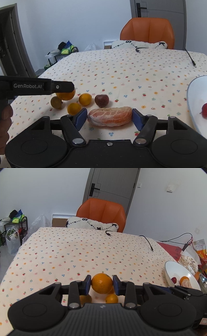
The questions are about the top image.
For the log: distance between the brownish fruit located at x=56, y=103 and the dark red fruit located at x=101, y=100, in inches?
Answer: 3.6 in
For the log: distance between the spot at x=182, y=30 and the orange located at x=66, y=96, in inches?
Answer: 71.5 in
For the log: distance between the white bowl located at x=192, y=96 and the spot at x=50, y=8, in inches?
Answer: 91.5 in
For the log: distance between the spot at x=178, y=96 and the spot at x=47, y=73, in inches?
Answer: 16.8 in
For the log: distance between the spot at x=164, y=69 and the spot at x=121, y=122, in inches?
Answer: 8.6 in
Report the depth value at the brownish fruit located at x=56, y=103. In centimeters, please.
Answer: 19.8 cm
